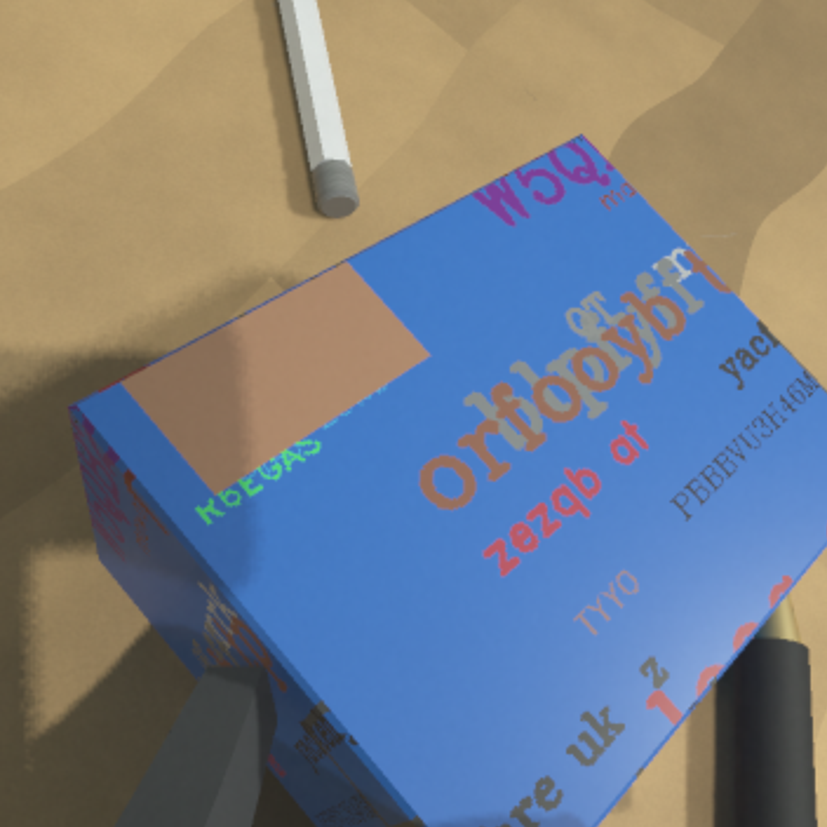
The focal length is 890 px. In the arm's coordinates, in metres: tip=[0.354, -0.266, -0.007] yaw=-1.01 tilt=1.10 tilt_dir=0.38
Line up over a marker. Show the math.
Marker: at (776, 814)
Where the gripper would land if lowered vertically: (589, 694)
Gap right in the image ≈ 0.061 m
Gap up in the image ≈ -0.010 m
Image right, in the arm's axes = (cos(yaw), sin(yaw)) = (cos(-1.01), sin(-1.01)) = (0.532, -0.847)
Image up, in the arm's axes = (-sin(yaw), cos(yaw)) = (0.847, 0.532)
Move = gap right × image right + gap up × image up = 0.061 × (0.532, -0.847) + (-0.010) × (0.847, 0.532) = (0.024, -0.057) m
New position = tip + move = (0.354, -0.266) + (0.024, -0.057) = (0.378, -0.323) m
Length of the move = √(0.024² + (-0.057)²) = 0.062 m
Lined up before the move (within 0.02 m)? 0.062 ≥ 0.02, so no
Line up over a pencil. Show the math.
Pencil: at (311, 71)
Where the gripper would land if lowered vertically: (589, 694)
Gap right in the image ≈ -0.047 m
Gap up in the image ≈ 0.160 m
Image right, in the arm's axes = (cos(yaw), sin(yaw)) = (cos(-1.01), sin(-1.01)) = (0.532, -0.847)
Image up, in the arm's axes = (-sin(yaw), cos(yaw)) = (0.847, 0.532)
Move = gap right × image right + gap up × image up = -0.047 × (0.532, -0.847) + 0.160 × (0.847, 0.532) = (0.111, 0.125) m
New position = tip + move = (0.354, -0.266) + (0.111, 0.125) = (0.465, -0.141) m
Length of the move = √(0.111² + 0.125²) = 0.167 m
Lined up before the move (within 0.02 m)? 0.167 ≥ 0.02, so no
